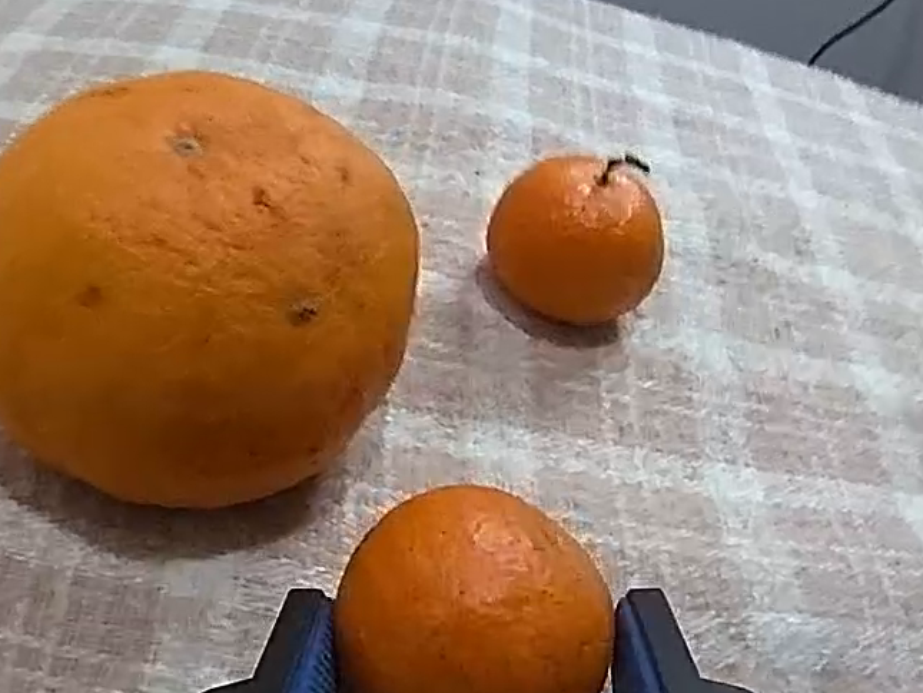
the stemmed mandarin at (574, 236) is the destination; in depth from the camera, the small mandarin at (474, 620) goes farther
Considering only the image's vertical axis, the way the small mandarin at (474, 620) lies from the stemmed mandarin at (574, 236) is down.
